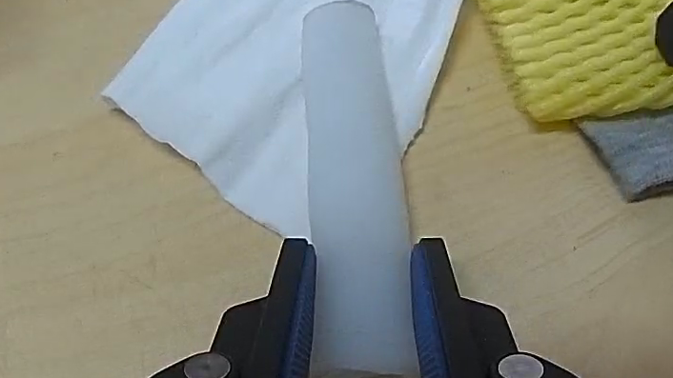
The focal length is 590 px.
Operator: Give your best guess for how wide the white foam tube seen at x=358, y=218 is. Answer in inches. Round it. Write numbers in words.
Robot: one inch
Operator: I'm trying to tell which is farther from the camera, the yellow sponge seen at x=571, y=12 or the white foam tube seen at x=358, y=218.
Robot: the yellow sponge
